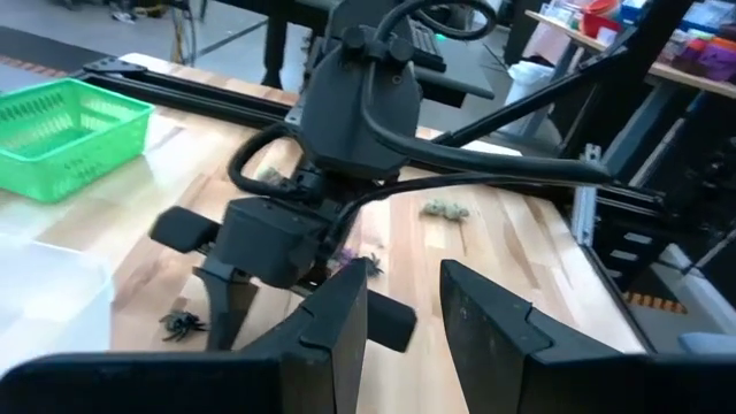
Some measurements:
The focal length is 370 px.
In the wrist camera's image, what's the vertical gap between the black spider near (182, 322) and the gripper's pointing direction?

11.8 centimeters down

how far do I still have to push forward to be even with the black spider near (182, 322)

13.4 centimeters

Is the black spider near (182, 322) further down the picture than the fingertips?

Yes

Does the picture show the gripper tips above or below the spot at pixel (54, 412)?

Above

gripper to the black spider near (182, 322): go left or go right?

Left

